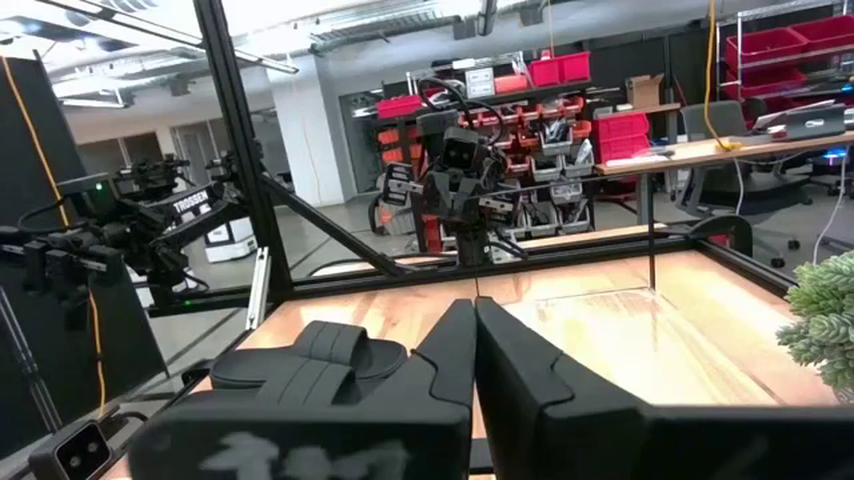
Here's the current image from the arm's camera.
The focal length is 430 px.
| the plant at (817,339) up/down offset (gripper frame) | down: 0.11 m |
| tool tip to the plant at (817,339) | 0.32 m |
